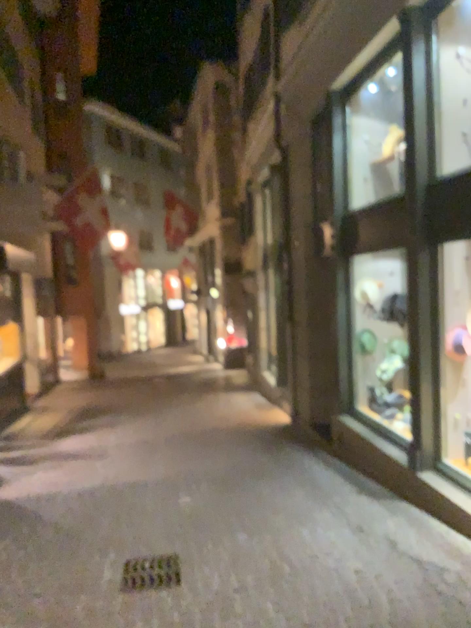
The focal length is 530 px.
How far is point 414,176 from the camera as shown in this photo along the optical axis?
14.4ft

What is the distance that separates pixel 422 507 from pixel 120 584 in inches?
95.6

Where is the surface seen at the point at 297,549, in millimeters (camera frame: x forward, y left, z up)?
(3678, -430, -1672)

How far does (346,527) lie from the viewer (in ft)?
13.1

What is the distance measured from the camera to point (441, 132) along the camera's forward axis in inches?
173

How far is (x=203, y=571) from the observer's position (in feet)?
11.3

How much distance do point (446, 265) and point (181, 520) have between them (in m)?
2.99

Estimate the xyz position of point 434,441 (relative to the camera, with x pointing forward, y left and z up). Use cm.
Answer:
(451, -169, -114)

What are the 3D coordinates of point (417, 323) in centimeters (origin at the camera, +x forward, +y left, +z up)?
(449, -154, -14)

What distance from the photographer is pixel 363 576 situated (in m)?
3.24

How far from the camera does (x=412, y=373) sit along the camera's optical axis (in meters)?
4.59

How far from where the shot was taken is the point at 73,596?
3240 millimetres

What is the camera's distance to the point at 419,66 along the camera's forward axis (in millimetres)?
4391

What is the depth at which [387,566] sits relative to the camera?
11.0 feet
